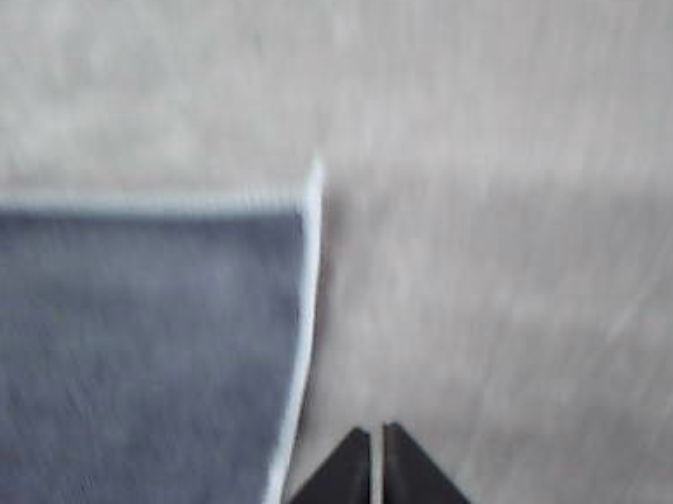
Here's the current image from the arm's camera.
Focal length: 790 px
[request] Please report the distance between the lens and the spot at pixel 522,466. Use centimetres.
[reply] approx. 23.7 centimetres
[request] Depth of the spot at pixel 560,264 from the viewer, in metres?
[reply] approx. 0.262 metres
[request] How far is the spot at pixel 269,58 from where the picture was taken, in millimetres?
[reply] approx. 348 millimetres
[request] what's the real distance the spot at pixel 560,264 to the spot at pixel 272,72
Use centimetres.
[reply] approx. 15.4 centimetres
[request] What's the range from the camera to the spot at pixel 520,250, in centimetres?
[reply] approx. 26.9 centimetres
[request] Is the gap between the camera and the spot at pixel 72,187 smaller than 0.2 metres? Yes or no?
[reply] no
